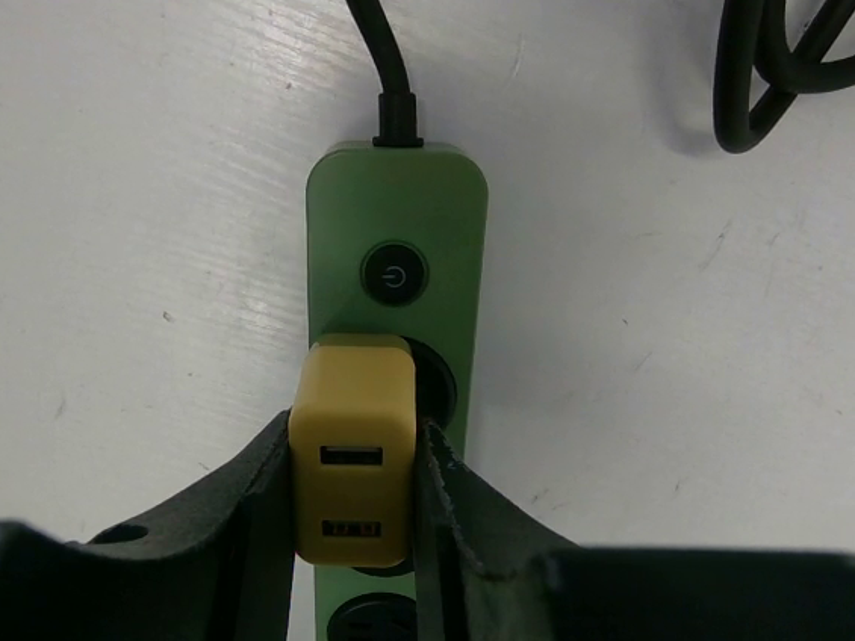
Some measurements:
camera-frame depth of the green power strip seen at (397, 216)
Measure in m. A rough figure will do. About 0.15 m.
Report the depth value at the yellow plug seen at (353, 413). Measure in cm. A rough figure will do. Somewhere near 12 cm.
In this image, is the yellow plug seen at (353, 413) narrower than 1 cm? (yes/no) no
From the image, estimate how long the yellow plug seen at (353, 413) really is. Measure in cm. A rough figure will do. Maybe 5 cm.
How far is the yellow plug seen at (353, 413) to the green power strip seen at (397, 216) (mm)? Looks like 52 mm.
